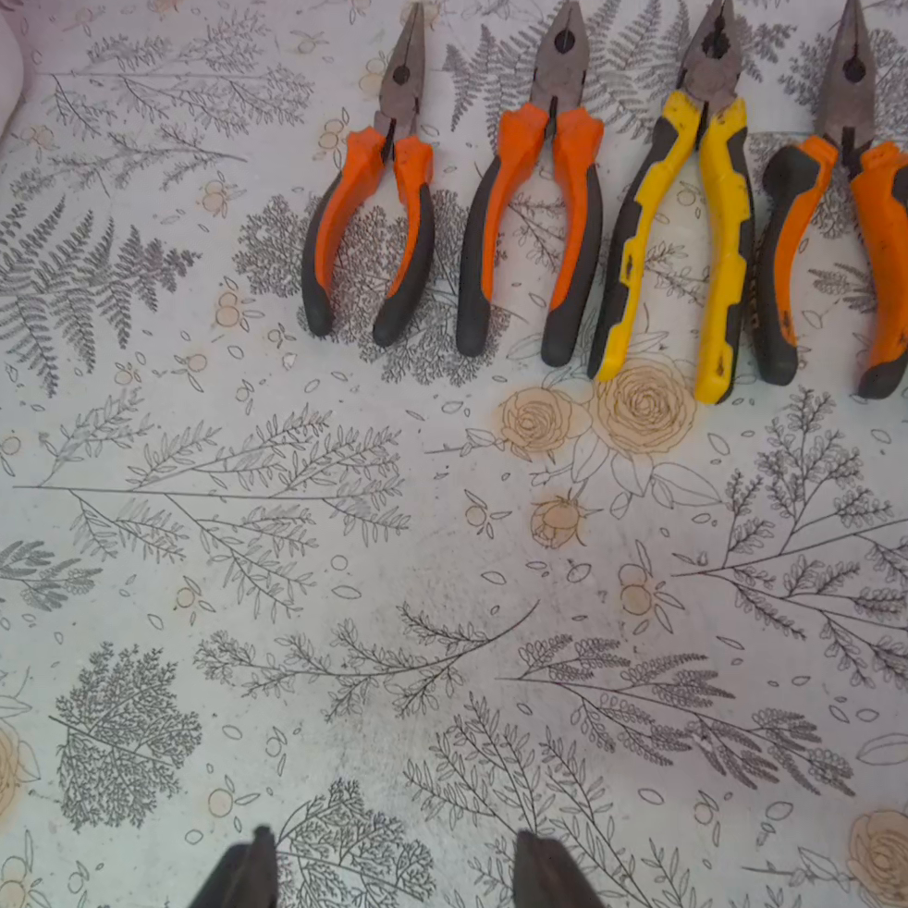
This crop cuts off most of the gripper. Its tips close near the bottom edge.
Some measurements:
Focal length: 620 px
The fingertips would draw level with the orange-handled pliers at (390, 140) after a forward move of 0.26 m.
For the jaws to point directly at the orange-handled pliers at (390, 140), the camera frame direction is up.
